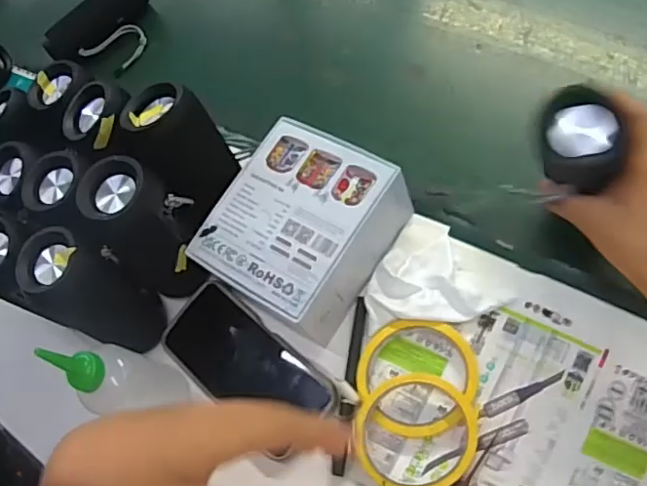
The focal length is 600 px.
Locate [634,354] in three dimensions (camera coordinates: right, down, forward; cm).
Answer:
(24.2, 8.4, 41.5)

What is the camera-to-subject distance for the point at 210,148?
48.7 cm

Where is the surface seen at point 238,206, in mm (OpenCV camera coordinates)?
(-69, -30, 481)

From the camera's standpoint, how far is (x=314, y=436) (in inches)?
11.09

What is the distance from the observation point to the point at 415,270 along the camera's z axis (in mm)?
483

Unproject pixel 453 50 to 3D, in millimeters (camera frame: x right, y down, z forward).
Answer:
(133, -206, 599)

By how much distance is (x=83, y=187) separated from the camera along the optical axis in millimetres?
430

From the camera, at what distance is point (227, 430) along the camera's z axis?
0.864ft

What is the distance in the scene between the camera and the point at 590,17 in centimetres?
58.5

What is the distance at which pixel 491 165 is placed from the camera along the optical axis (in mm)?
526

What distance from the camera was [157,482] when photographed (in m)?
0.251

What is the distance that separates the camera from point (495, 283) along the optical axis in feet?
1.532
